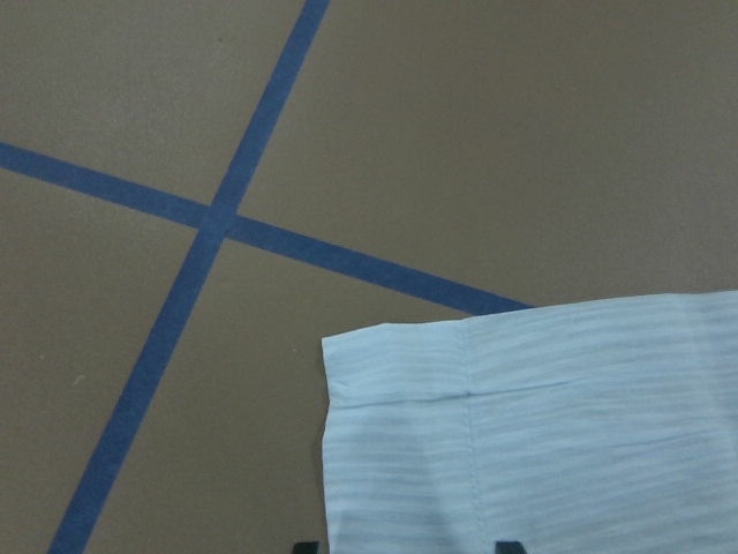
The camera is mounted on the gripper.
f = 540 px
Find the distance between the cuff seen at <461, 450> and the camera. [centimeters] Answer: 17
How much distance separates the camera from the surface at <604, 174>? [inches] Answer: 8
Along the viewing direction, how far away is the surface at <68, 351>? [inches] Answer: 7
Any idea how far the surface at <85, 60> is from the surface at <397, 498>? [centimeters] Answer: 21
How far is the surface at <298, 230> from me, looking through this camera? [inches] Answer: 8
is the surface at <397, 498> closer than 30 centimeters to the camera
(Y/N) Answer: Y.
